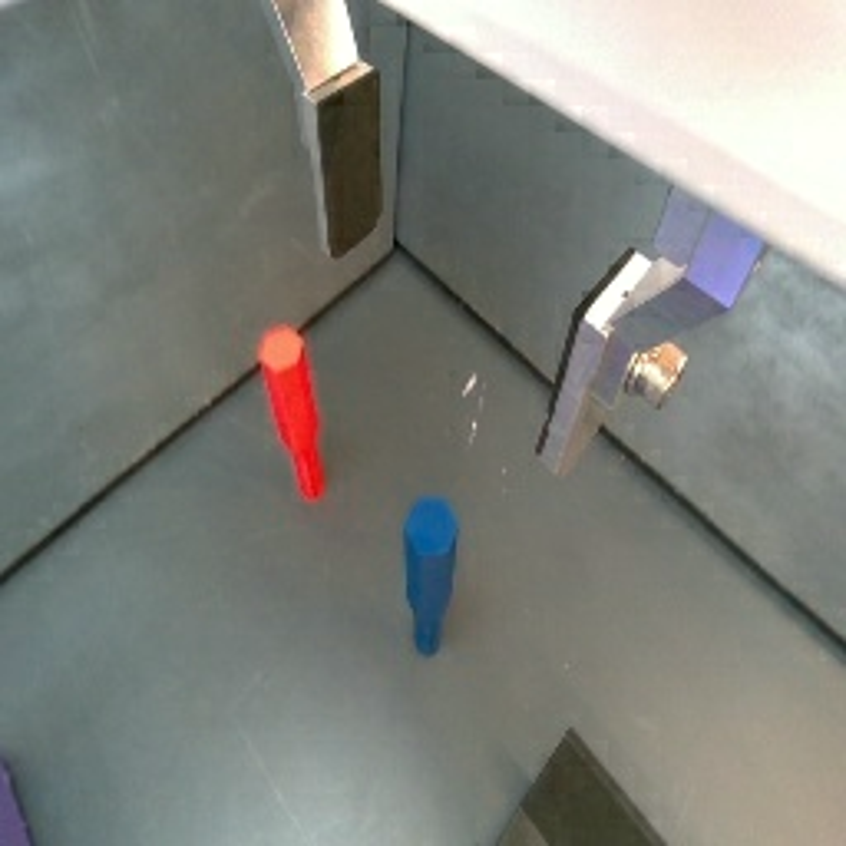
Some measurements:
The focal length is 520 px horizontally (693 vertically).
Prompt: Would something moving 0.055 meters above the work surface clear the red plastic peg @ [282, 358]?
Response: No.

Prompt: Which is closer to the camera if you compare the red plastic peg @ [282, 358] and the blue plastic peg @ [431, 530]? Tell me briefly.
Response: The blue plastic peg, by the look of it.

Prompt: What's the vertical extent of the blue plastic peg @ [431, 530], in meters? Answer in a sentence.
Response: Its top is 0.100 meters up.

